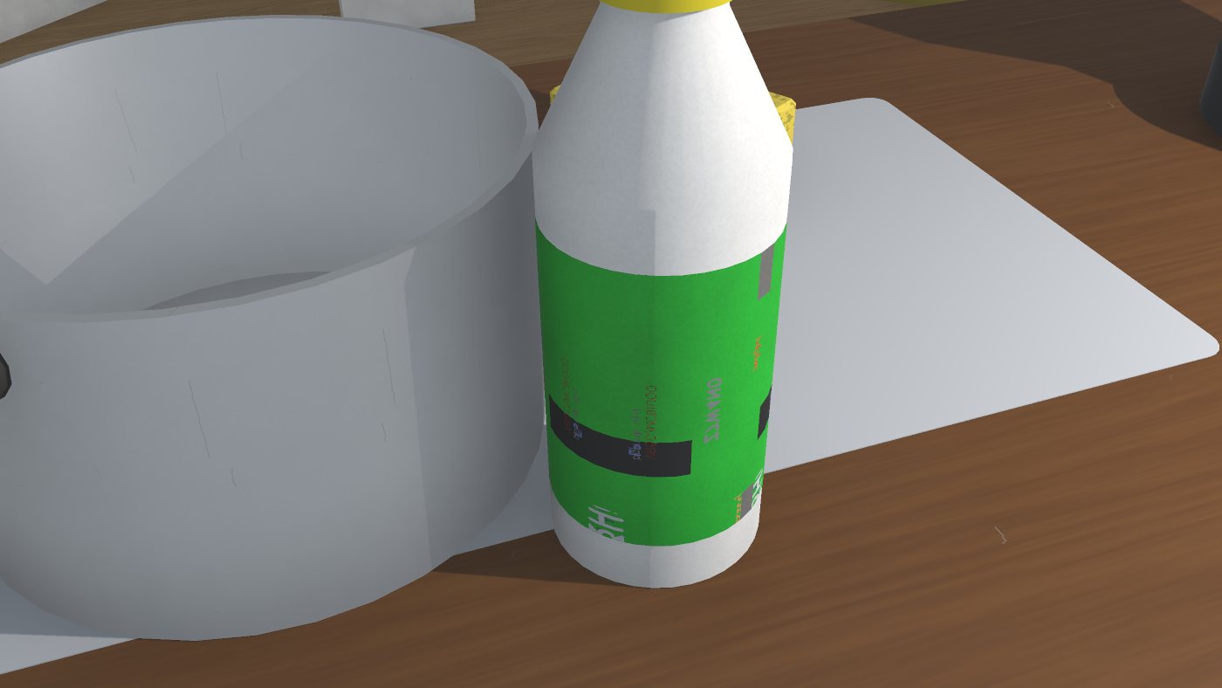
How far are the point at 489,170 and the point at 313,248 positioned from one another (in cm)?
8.9

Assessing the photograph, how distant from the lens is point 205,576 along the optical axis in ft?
0.854

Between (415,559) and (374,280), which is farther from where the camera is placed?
(415,559)

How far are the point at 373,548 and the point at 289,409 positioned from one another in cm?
5.0

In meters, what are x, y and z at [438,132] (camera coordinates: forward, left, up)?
(0.355, 0.054, 0.066)

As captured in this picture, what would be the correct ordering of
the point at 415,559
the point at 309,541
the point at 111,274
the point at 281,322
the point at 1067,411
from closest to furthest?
the point at 281,322 < the point at 309,541 < the point at 415,559 < the point at 1067,411 < the point at 111,274

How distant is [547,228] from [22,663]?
163 millimetres

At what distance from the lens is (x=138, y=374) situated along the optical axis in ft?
0.736

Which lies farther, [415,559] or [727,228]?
[415,559]

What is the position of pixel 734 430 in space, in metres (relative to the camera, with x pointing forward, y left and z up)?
(0.262, -0.029, -0.020)

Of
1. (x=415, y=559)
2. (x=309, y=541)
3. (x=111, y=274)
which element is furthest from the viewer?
(x=111, y=274)

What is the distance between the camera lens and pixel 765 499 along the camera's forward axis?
31.2cm

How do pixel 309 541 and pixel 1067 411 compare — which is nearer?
pixel 309 541

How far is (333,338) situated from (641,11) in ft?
0.298

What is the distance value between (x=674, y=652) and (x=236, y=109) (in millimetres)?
224

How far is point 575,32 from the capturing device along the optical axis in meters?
2.908

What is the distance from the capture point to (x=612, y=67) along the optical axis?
0.725 ft

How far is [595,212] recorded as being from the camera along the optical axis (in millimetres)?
227

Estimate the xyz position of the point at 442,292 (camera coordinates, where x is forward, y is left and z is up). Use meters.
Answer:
(0.250, 0.037, 0.011)

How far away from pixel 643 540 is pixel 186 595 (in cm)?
10.8

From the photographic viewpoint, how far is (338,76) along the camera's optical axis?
0.360 m

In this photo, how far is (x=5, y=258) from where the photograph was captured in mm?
335

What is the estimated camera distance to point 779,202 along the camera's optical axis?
0.237 meters
